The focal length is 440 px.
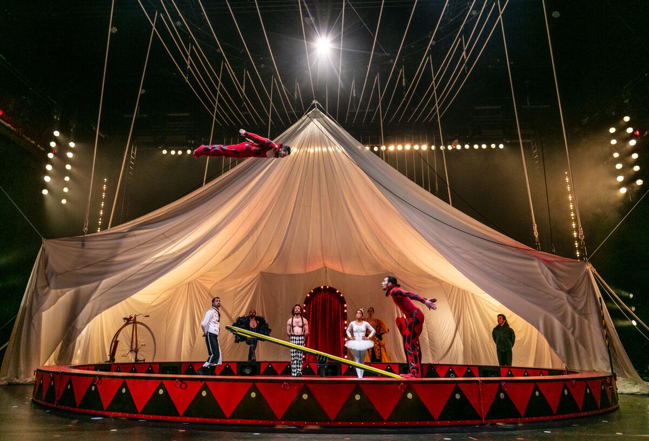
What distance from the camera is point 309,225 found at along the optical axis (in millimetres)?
8016

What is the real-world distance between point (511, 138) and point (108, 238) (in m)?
9.11

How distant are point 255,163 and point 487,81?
633cm

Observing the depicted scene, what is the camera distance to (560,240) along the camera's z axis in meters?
9.84

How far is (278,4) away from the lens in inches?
264

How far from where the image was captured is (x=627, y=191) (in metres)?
8.34

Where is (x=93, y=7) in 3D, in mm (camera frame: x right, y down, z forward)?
(-3760, -3461, 7121)

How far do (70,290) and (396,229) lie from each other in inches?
174

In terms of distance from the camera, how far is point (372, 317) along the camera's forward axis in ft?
33.3

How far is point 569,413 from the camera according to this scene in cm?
434

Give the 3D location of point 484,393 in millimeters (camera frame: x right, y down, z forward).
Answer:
(1463, 1587, 4008)

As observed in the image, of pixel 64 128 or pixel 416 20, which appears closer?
pixel 416 20

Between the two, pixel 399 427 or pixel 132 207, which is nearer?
pixel 399 427

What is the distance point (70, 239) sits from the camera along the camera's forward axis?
5168 millimetres

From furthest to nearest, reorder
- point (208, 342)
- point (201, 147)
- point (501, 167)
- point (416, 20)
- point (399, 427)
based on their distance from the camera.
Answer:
point (501, 167)
point (416, 20)
point (208, 342)
point (201, 147)
point (399, 427)

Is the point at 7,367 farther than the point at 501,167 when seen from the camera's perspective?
No

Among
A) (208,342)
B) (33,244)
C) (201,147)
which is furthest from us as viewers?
(33,244)

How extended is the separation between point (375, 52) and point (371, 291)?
530cm

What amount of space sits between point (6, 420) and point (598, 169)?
34.0 ft

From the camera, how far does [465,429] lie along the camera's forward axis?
12.3 feet

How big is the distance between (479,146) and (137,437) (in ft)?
31.8

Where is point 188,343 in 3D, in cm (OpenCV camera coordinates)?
(-316, 287, 1016)

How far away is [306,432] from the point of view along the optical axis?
3.63m
